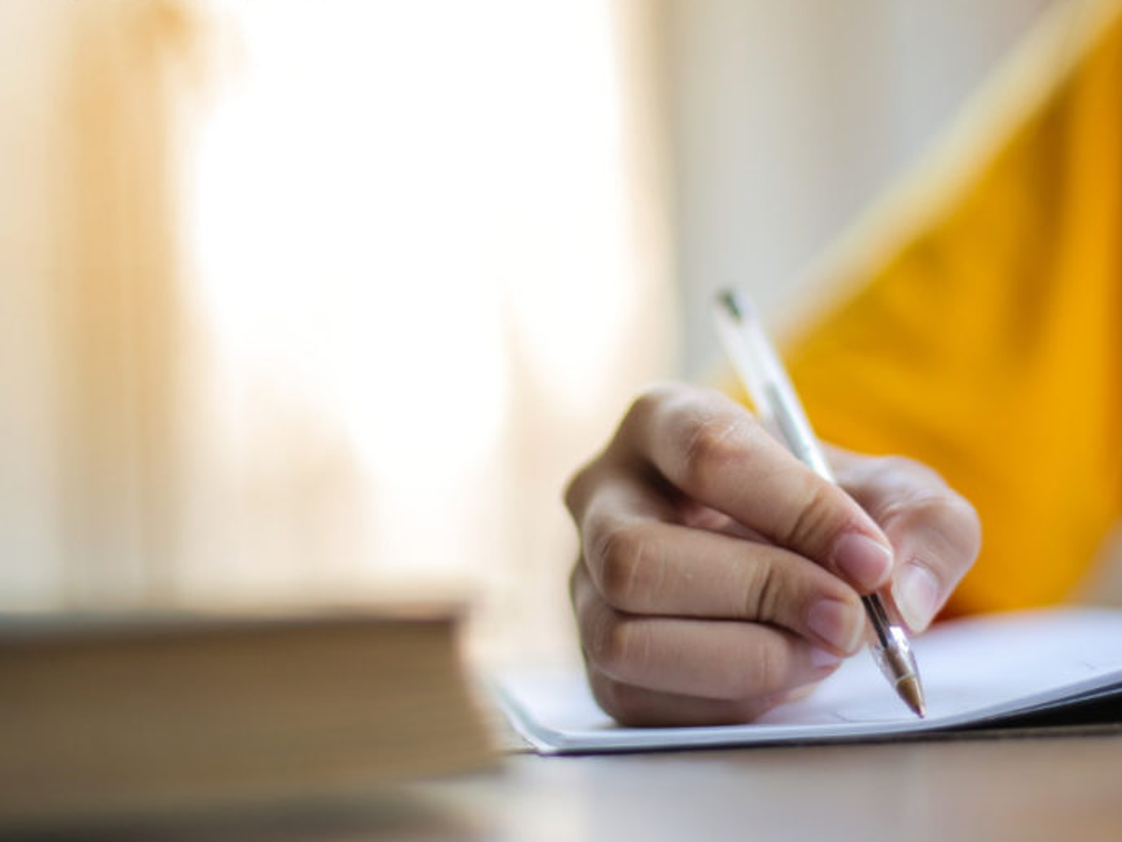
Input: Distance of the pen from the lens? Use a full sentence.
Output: The image puts the pen at a depth of 44.9 cm.
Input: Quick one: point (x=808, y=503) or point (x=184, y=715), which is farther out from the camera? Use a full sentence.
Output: Checking point (x=184, y=715) against point (x=808, y=503), the farther from the camera turns out to be point (x=808, y=503).
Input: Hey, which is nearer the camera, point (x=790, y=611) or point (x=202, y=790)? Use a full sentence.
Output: In this photo, of point (x=790, y=611) and point (x=202, y=790), the one closer to the camera is point (x=202, y=790).
